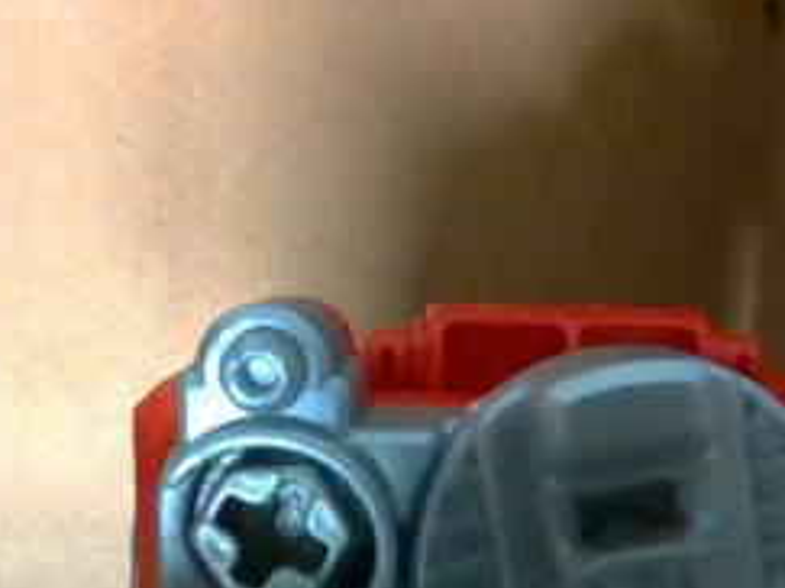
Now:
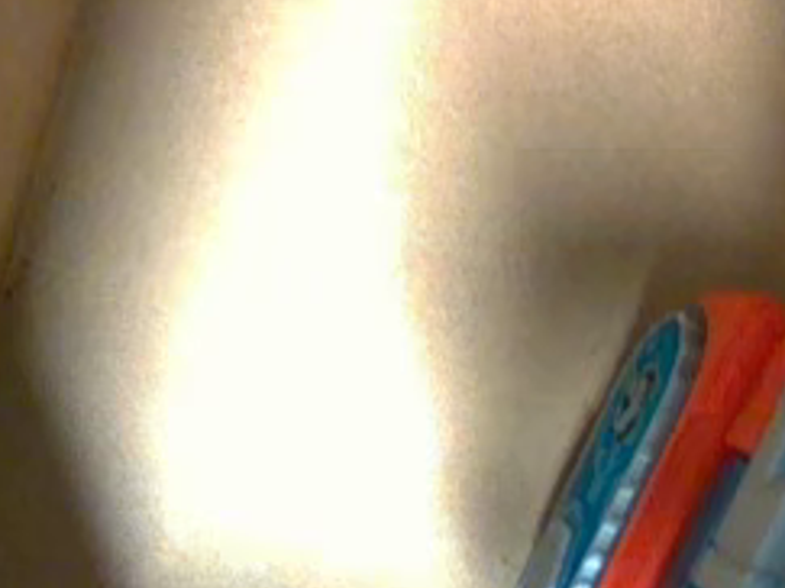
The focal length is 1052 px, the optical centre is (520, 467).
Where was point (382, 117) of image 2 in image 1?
out of view
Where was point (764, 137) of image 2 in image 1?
[274, 115]
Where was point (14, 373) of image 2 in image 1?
out of view
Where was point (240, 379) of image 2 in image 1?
out of view
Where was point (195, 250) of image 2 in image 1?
out of view
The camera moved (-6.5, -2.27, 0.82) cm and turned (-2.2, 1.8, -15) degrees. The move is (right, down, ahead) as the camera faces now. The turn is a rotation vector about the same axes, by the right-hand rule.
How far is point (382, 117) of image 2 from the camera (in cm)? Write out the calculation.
In image 1: out of view, so can't triangulate
Depth: about 15.1 cm
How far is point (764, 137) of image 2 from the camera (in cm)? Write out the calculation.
In image 1: (274, 115)
Lens distortion: small
Without the rotation = (274, 115) rotated by (2.2, -1.8, 15) degrees = (343, 10)
Shift in x = 343 - 764 = -421 px
Pixels from centre = 343 - 520 = -177 px
Depth = (focal length * move right - pixels from centre * move ahead) / shift = (1052 * (-6.5) - (-177) * 0.82) / (-421) = (-6838 - (-145.14)) / (-421) = -6692.86 / (-421) = 15.9 cm
